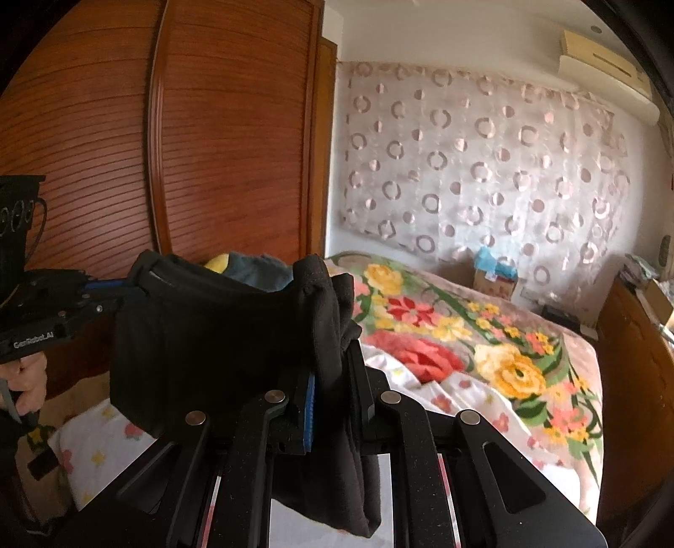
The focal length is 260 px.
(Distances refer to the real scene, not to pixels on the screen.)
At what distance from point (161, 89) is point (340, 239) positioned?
1.951 meters

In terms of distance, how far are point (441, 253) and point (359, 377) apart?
6.382 feet

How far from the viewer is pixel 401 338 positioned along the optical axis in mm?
863

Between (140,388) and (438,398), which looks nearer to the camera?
(140,388)

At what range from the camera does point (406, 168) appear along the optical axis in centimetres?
173.6

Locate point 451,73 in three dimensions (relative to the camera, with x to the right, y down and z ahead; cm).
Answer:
(84.3, -142.8, 122.6)

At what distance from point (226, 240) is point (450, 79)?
1.772 m

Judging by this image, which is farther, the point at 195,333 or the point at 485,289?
the point at 485,289

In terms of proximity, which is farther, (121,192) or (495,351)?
(495,351)

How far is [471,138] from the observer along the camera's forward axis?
1376 mm

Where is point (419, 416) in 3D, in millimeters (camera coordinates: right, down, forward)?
(27, 42, 68)

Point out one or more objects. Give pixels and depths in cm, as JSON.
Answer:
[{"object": "floral cover", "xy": [484, 350], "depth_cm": 81.5}, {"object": "wooden wardrobe", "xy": [219, 126], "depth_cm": 70.3}]

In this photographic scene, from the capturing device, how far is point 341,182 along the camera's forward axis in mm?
2093

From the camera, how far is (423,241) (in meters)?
1.886

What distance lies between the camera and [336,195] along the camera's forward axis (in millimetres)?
2173

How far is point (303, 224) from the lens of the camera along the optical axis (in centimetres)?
125.4

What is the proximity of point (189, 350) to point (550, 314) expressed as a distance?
206.0cm

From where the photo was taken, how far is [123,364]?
0.485 ft
